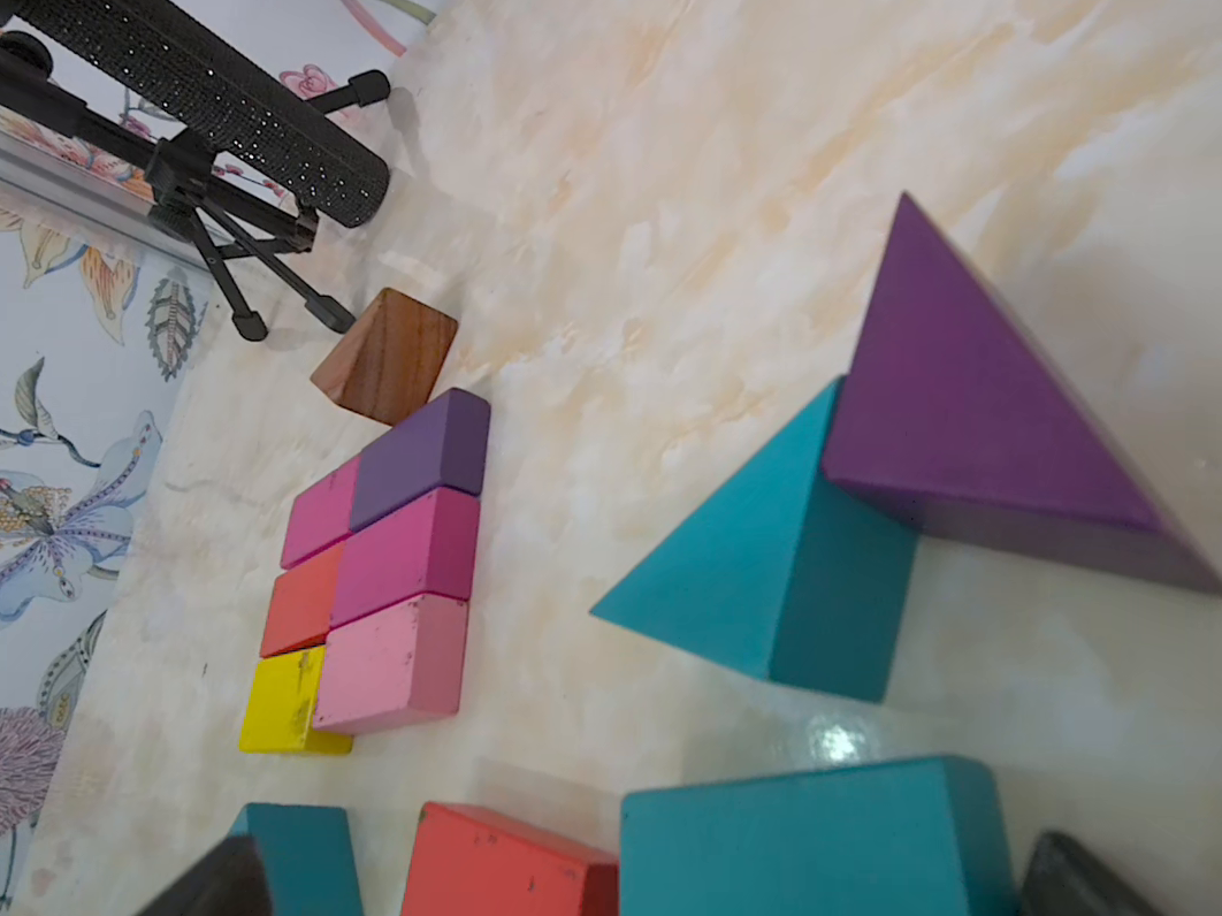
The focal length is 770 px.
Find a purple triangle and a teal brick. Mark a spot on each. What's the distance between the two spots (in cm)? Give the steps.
Purple triangle: pixel (964, 445), depth ≈ 9.3 cm
Teal brick: pixel (819, 897), depth ≈ 10.4 cm
Difference across the image ≈ 5.9 cm
Depth difference = 10.4 - 9.3 = 1.1 cm
Total distance = sqrt(difference across the image^2 + depth difference^2) = sqrt(5.9^2 + 1.1^2) = 6.0 cm
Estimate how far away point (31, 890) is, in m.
0.507
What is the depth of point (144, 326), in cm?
73.7
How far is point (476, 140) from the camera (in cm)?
32.9
